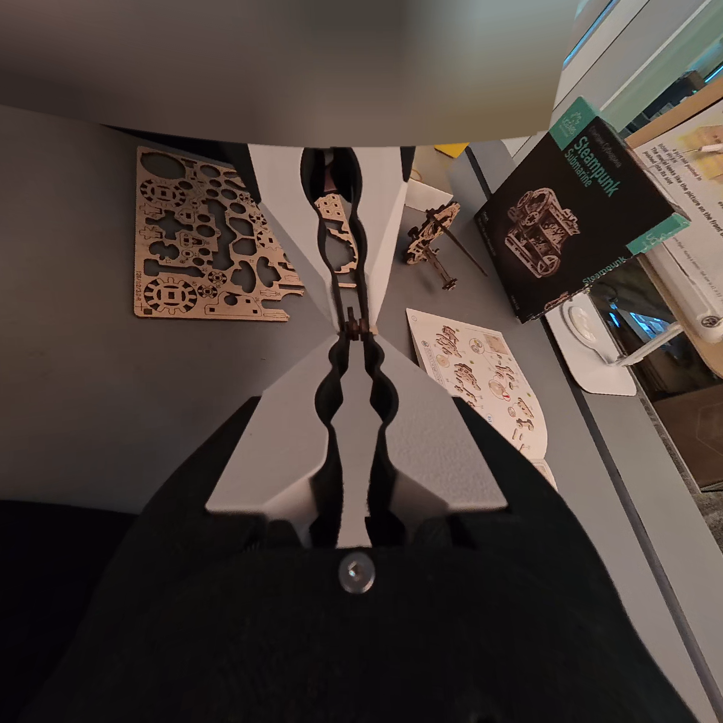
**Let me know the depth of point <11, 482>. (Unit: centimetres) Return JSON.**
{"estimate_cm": 13.8}

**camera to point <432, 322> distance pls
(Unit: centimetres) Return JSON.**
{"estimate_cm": 32.2}

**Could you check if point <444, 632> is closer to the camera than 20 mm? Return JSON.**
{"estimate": false}

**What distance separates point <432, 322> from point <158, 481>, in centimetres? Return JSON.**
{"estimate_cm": 26.6}

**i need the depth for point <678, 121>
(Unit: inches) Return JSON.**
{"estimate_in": 14.0}

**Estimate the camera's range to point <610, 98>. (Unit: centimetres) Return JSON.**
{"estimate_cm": 235.9}

